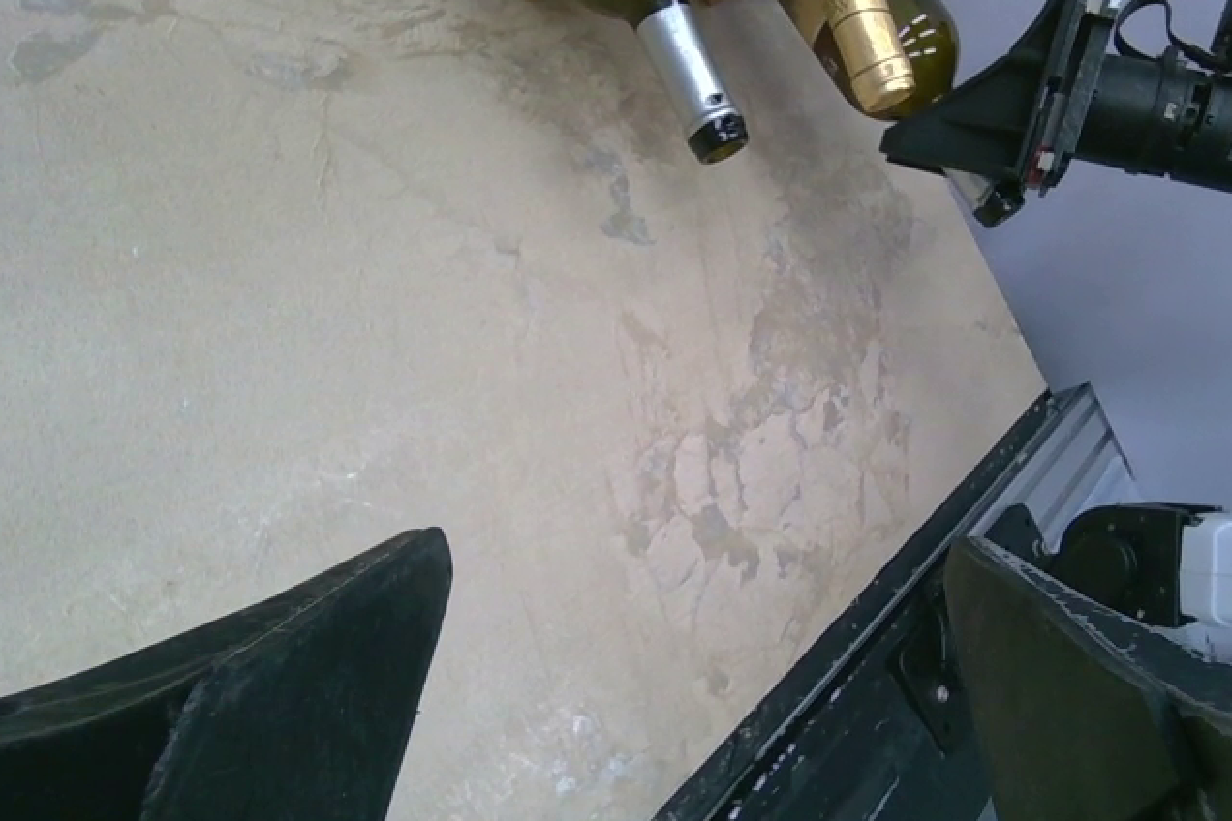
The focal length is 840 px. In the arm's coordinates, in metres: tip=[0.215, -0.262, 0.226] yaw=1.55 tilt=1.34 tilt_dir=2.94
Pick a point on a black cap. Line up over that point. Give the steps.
Black cap: at (717, 138)
Where the gripper would land: (334, 673)
Gap right in the picture ~ 0.095 m
Gap up in the picture ~ 0.240 m
Picture right, in the arm's axes = (cos(yaw), sin(yaw)) = (cos(1.55), sin(1.55)) = (0.021, 1.000)
Picture up, in the arm's axes = (-sin(yaw), cos(yaw)) = (-1.000, 0.021)
Move = gap right * picture right + gap up * picture up = 0.095 * (0.021, 1.000) + 0.240 * (-1.000, 0.021) = (-0.238, 0.100) m
New position = tip + move = (0.215, -0.262) + (-0.238, 0.100) = (-0.023, -0.162) m
Distance to move = sqrt((-0.238)**2 + 0.100**2) = 0.258 m
Lined up before moving (within 0.02 m)? 0.258 >= 0.02, so no
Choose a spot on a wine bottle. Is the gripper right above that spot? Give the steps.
Wine bottle: at (849, 12)
Where the gripper would land: (334, 673)
Gap right in the picture ~ 0.132 m
Gap up in the picture ~ 0.303 m
Picture right, in the arm's axes = (cos(yaw), sin(yaw)) = (cos(1.55), sin(1.55)) = (0.021, 1.000)
Picture up, in the arm's axes = (-sin(yaw), cos(yaw)) = (-1.000, 0.021)
Move = gap right * picture right + gap up * picture up = 0.132 * (0.021, 1.000) + 0.303 * (-1.000, 0.021) = (-0.300, 0.138) m
New position = tip + move = (0.215, -0.262) + (-0.300, 0.138) = (-0.085, -0.124) m
Distance to move = sqrt((-0.300)**2 + 0.138**2) = 0.330 m
Lined up (within 0.02 m)? 0.330 >= 0.02, so no
